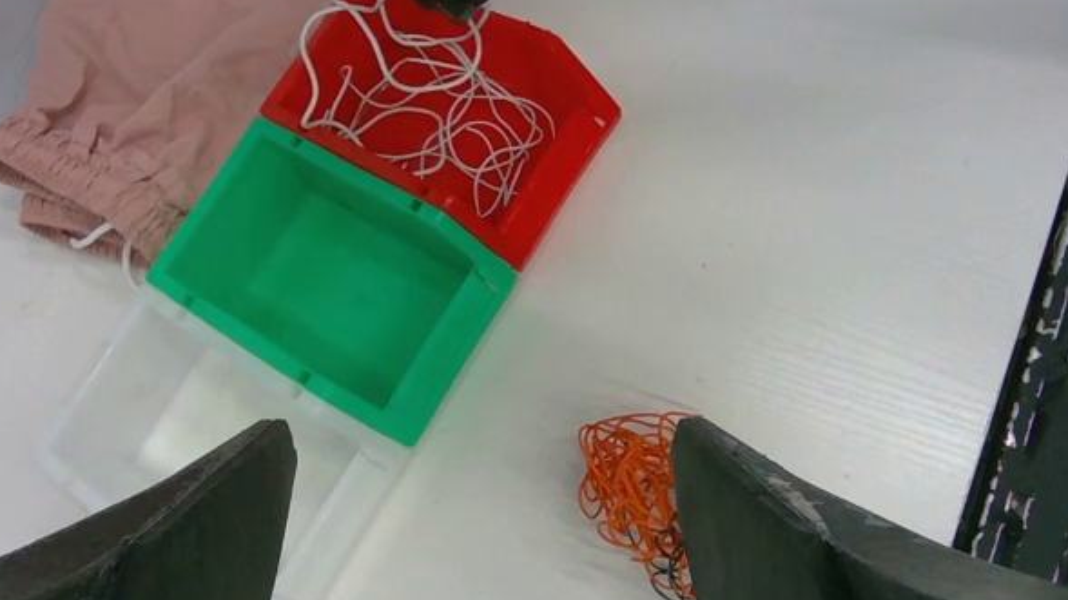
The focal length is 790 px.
Is the glossy green bin near column 336, row 276's width under 260 mm? True or false? Answer: true
what length is the glossy green bin near column 336, row 276
No need to be exact. Answer: It's about 183 mm long.
